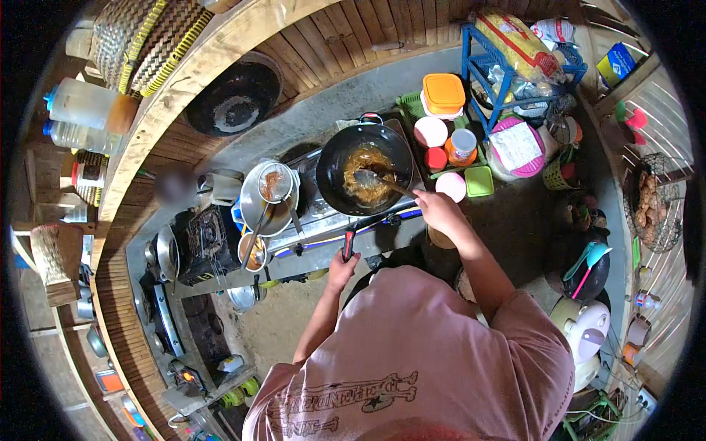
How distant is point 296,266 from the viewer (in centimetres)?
101.3

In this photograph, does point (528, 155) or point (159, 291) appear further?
point (159, 291)

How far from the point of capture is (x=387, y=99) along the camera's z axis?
0.84 meters

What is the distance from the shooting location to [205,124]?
502mm

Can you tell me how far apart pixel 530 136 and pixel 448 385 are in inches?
30.43

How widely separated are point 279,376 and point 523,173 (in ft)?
2.93

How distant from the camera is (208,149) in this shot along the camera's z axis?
2.582 feet

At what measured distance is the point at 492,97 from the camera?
54.4 centimetres

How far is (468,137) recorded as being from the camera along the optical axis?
631 mm

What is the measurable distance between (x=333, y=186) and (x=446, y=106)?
0.52 meters

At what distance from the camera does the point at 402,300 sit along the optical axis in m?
0.41

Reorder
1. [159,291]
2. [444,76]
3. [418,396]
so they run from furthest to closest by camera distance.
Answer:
[159,291], [444,76], [418,396]

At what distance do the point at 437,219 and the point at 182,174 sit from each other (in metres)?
1.02

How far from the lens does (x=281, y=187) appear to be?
80.7 cm

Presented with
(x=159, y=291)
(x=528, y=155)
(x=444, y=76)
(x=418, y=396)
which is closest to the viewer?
(x=418, y=396)

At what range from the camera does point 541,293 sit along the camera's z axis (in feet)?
2.34

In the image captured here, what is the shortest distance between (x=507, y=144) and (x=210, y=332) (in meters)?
3.14

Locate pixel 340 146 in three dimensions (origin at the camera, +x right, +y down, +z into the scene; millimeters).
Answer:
(-55, -287, 740)

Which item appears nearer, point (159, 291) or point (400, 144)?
point (400, 144)

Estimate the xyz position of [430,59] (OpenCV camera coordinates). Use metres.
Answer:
(0.265, -0.606, 0.601)

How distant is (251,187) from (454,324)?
2.854ft

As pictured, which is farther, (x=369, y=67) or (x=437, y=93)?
(x=437, y=93)

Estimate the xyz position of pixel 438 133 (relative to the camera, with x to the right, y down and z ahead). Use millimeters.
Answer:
(309, -359, 751)
